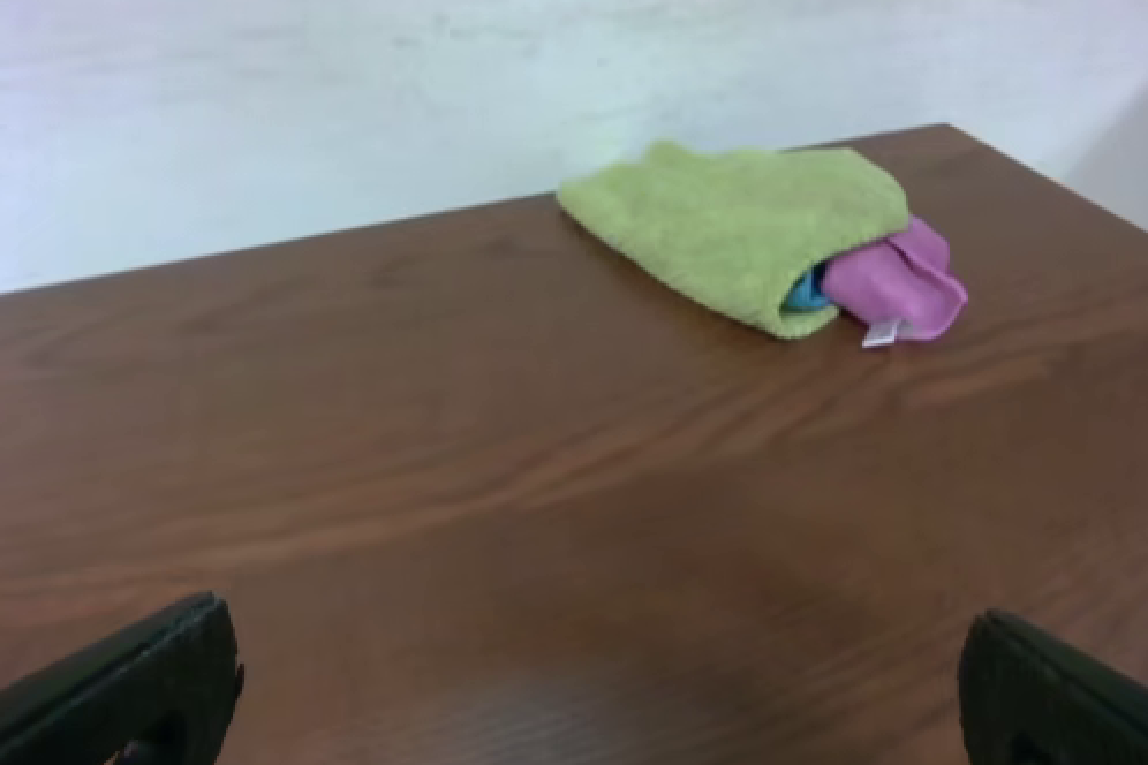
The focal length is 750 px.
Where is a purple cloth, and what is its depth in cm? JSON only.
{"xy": [888, 279], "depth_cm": 45.7}
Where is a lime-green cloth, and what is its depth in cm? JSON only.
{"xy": [729, 220], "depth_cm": 49.6}
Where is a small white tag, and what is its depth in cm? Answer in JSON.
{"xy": [884, 332], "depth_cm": 44.1}
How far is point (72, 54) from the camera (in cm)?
53.8
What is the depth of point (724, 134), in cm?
70.1
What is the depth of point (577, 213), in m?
0.601
